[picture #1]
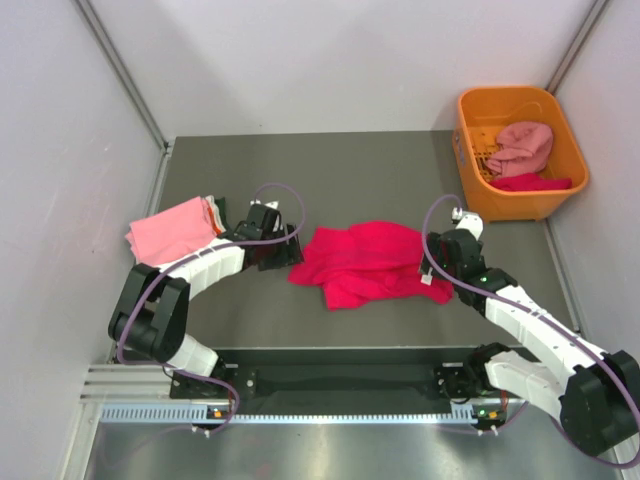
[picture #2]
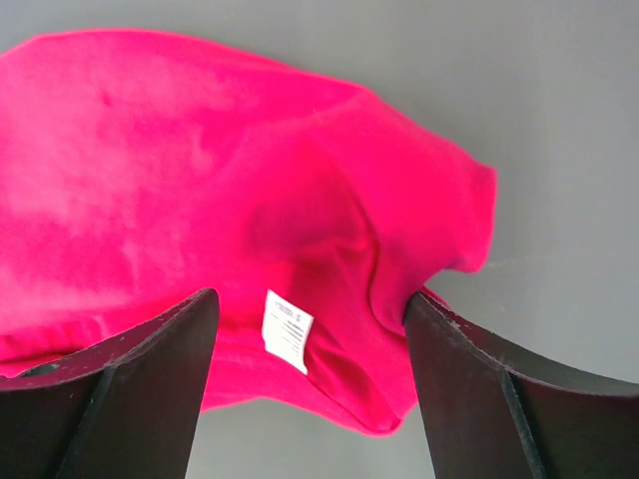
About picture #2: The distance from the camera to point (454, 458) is 3.7 in.
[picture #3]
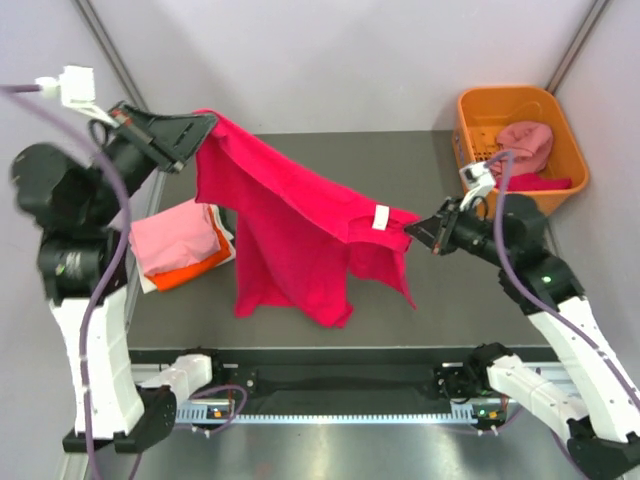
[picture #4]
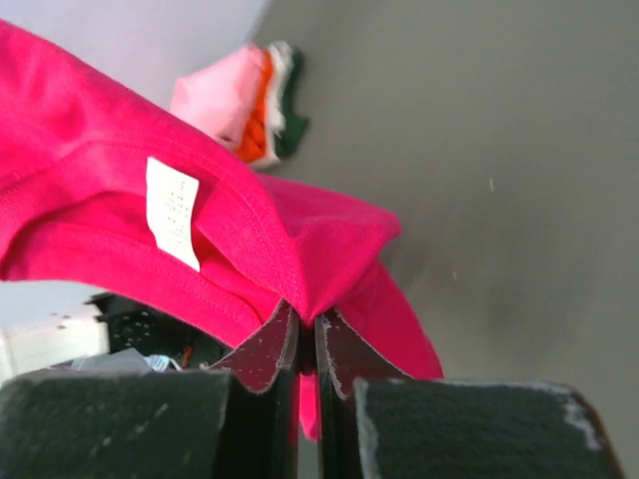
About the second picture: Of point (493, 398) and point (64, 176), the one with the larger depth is point (64, 176).
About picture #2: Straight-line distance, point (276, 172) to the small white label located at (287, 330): 2.9 in.
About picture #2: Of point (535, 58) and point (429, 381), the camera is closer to point (429, 381).
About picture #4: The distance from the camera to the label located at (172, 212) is 6.0 in.
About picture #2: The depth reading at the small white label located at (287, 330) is 7.2 in.
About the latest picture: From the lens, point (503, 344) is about 14.8 in away.
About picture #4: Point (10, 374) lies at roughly 17.9 in from the camera.
